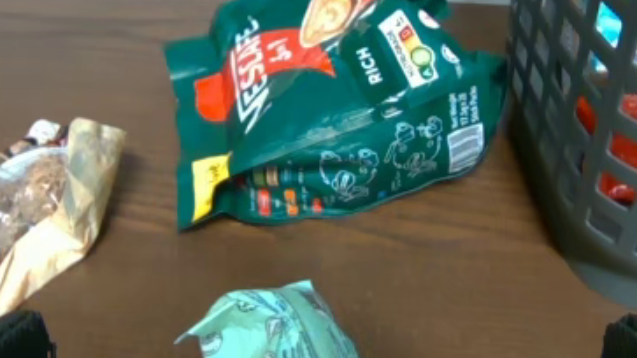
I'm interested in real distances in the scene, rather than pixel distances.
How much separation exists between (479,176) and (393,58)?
114 mm

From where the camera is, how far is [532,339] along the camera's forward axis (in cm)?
28.4

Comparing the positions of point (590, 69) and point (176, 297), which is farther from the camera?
point (176, 297)

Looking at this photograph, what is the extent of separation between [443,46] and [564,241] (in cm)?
12.9

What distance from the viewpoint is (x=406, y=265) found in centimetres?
31.8

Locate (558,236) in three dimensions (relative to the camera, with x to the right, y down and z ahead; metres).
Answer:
(0.137, 0.032, 0.325)

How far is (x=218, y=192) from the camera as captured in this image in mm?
329

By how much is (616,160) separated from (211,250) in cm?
21.1

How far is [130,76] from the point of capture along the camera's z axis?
465 mm

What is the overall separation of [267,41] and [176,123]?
0.305 ft

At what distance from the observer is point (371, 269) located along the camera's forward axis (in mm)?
315

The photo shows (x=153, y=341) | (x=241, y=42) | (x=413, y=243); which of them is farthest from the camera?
(x=241, y=42)

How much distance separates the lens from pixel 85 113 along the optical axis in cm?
42.4

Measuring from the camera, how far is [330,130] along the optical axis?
0.307m

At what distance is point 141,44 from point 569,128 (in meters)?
0.377

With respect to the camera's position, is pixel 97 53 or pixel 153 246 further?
pixel 97 53

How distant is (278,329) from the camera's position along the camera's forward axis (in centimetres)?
23.4

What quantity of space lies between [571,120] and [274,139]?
0.152 metres

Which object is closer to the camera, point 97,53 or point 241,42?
point 241,42

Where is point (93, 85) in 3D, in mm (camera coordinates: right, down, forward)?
(-180, -76, 455)

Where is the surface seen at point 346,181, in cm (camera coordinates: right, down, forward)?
(1.6, 0.1, 32.5)

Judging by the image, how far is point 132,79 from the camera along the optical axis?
0.463 metres

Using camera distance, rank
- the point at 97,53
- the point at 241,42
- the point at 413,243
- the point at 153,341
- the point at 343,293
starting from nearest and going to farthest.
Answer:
1. the point at 153,341
2. the point at 343,293
3. the point at 413,243
4. the point at 241,42
5. the point at 97,53
